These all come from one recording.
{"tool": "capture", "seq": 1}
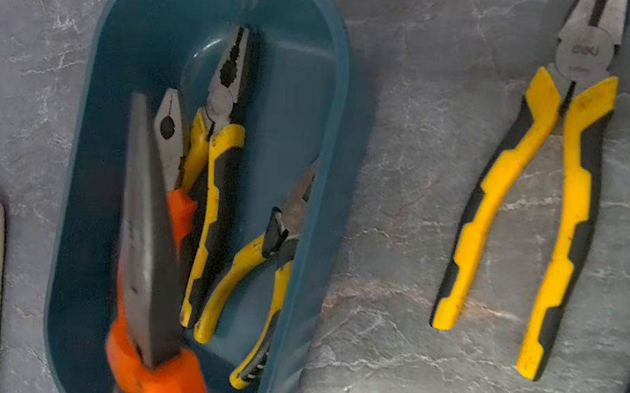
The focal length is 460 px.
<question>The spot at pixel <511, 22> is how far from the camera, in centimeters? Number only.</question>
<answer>23.0</answer>
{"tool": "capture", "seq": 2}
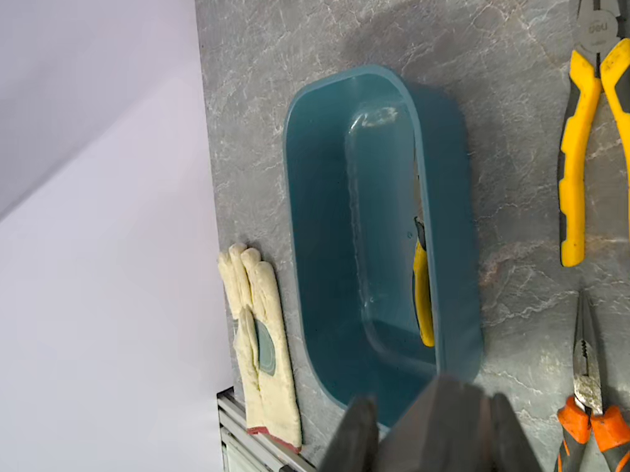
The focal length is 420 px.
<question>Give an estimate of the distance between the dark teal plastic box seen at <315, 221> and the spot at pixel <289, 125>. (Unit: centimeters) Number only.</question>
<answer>8.1</answer>
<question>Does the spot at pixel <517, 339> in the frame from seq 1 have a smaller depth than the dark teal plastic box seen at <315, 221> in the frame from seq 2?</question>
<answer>Yes</answer>
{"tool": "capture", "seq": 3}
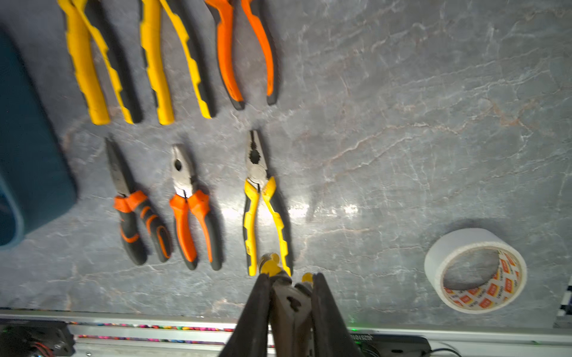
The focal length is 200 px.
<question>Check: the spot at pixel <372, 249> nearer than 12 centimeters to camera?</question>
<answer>No</answer>
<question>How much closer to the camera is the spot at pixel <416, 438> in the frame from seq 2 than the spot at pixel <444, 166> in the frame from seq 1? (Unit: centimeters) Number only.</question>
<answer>16.0</answer>
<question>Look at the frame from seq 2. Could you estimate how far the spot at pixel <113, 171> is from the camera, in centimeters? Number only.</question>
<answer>68.1</answer>
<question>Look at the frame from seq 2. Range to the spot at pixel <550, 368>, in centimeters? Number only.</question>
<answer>26.7</answer>
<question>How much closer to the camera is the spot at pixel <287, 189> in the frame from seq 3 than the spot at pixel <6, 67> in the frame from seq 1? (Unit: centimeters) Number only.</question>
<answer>18.4</answer>
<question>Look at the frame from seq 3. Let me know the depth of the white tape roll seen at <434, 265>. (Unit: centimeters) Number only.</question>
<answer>22.9</answer>
